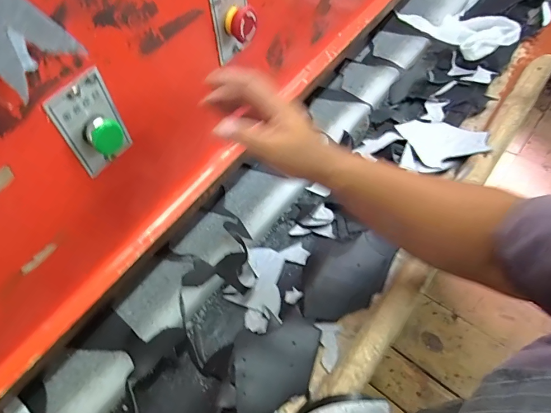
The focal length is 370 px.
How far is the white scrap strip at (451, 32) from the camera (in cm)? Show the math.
Edge pixels: (401, 21), (520, 25)
Real span ≈ 23.0 cm
Span in the image = √((520 − 401)² + (25 − 21)²) = 119 px
Distance from the camera = focal length × real span / span in the image = 370 × 23.0 / 119 = 71.5 cm
